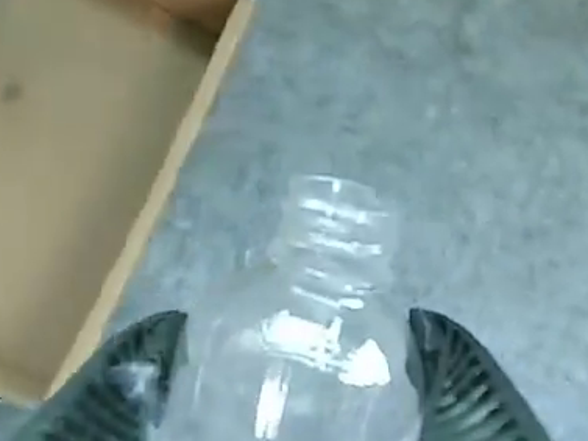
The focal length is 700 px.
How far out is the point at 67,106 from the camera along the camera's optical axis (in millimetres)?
269

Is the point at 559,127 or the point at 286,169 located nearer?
the point at 286,169

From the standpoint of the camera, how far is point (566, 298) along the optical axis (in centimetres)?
29.0

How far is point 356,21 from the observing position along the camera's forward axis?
0.969 ft

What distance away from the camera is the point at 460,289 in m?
0.28

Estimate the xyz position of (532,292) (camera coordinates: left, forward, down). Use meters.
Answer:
(-0.099, 0.288, 0.030)

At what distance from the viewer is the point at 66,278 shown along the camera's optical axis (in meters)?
0.26

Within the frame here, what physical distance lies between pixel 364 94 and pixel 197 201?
8.3 cm

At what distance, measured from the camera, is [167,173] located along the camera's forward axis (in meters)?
0.23

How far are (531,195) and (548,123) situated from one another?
0.03 m

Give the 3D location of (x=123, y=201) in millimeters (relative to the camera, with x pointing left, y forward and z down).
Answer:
(64, 266, -7)

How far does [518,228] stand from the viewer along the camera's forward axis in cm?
29.2

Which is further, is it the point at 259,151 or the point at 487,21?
the point at 487,21

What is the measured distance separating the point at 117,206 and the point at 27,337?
55 mm

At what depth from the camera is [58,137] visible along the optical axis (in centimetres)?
26.6

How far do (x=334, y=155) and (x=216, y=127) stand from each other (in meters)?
0.05

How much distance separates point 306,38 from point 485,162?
92 mm

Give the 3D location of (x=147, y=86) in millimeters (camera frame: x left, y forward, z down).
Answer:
(57, 275, -52)

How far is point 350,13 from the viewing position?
0.30 meters

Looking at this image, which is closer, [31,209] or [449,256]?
[31,209]

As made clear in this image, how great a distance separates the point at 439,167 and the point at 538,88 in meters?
0.06
